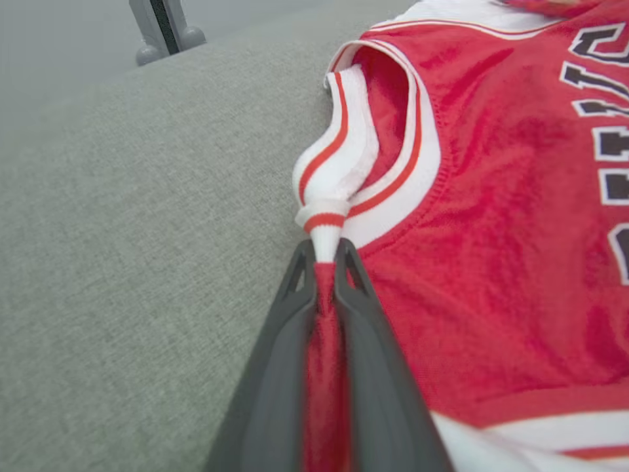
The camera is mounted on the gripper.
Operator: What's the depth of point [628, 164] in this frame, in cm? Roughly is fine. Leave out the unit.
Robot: 11
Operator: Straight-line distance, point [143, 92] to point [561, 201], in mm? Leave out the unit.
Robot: 258
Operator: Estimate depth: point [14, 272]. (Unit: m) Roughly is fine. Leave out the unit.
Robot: 0.15
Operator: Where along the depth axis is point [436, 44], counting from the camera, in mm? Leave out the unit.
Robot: 190
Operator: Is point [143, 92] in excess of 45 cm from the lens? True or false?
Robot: false
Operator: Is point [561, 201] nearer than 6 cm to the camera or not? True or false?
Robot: false
